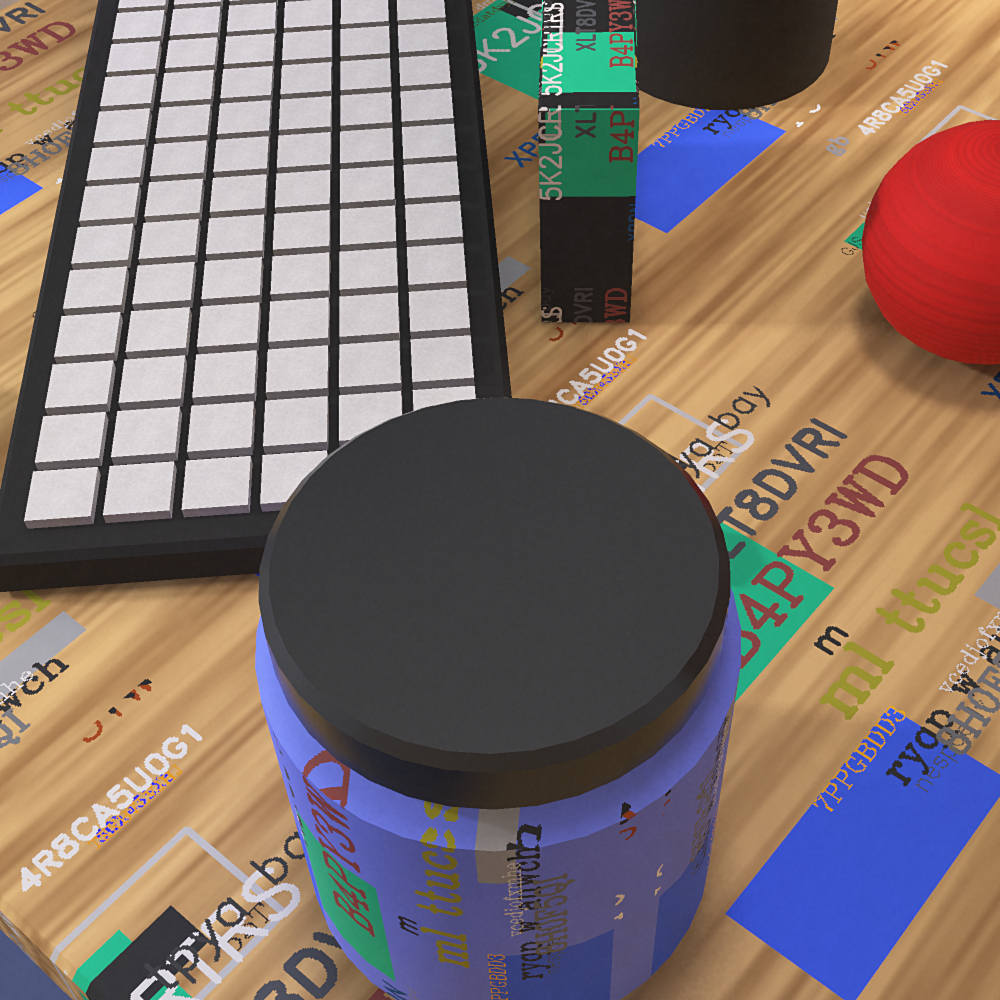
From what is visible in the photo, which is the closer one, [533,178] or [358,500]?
[358,500]

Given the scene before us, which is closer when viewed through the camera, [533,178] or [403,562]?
[403,562]

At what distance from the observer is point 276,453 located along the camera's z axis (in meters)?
0.38

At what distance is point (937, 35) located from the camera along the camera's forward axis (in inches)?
20.12

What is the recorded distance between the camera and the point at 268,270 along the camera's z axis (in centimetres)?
42.1

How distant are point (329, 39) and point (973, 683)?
0.29 m

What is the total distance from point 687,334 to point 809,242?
0.06m

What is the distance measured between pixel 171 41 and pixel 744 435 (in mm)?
241

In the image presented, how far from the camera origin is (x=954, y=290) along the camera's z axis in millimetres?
371

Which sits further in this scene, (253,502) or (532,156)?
(532,156)

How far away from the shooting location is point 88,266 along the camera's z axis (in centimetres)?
42.3

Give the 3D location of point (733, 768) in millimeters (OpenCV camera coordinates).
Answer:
(52, 59, 329)

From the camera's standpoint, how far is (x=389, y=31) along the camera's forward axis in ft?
1.64

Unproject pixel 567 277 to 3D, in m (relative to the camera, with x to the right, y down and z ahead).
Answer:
(0.019, -0.061, 0.410)

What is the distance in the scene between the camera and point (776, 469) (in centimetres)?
38.5

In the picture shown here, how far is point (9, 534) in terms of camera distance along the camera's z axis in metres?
0.36

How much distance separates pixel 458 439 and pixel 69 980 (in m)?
0.14
